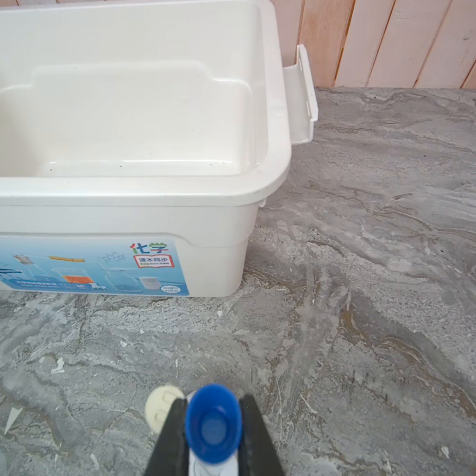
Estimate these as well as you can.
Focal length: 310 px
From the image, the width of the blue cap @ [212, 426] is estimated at 0.6 inches.
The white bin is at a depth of 16.2 inches.
